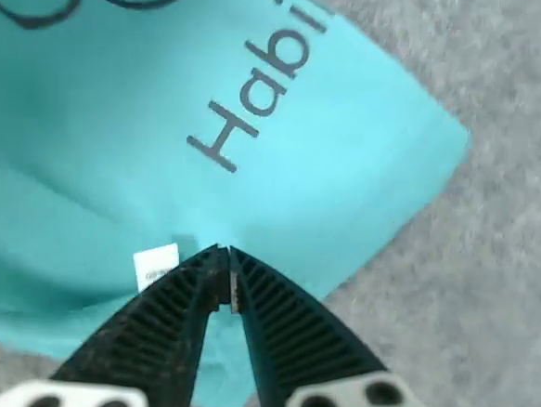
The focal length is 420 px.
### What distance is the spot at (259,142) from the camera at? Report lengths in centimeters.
15.5 cm

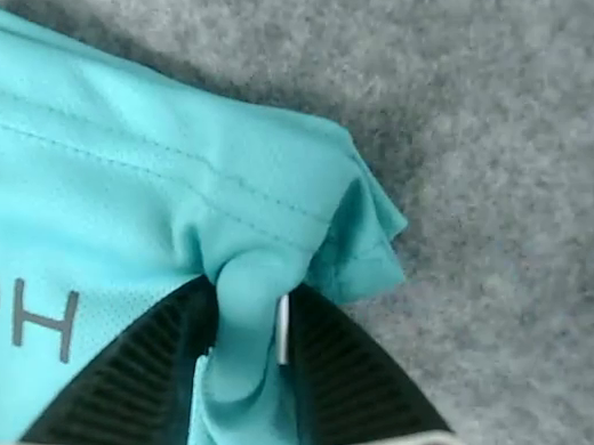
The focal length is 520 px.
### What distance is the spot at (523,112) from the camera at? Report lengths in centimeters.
10.9 cm

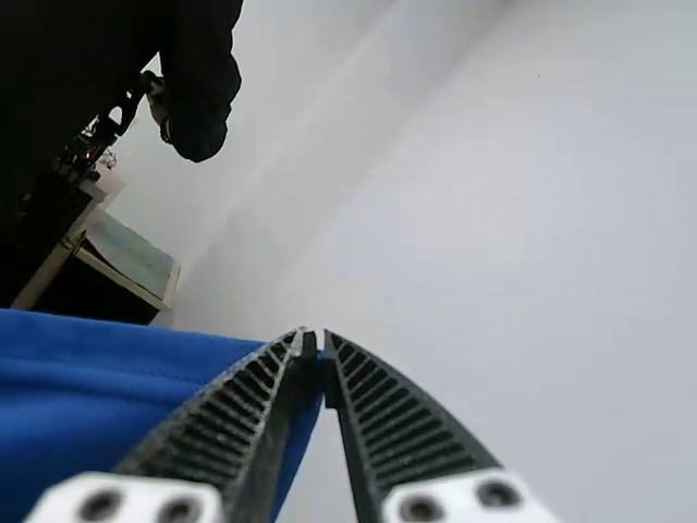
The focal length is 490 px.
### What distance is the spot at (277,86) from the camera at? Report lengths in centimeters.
133.1 cm

